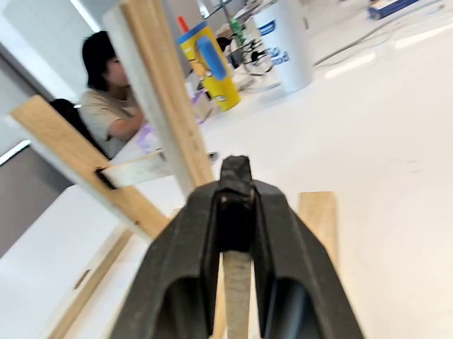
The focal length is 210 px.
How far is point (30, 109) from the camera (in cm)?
21.1
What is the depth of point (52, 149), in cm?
21.3
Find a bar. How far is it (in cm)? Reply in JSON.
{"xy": [236, 283], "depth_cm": 9.3}
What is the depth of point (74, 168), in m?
0.220
